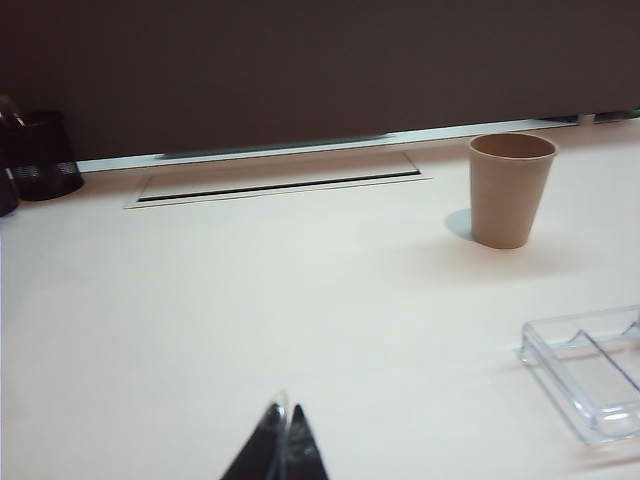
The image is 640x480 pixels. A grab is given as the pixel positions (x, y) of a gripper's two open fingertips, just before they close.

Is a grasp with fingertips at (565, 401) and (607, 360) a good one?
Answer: No

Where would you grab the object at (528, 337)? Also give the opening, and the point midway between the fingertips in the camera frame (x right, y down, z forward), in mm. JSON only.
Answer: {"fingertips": [[524, 362], [549, 339]], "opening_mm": 32, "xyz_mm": [143, 75, 312]}

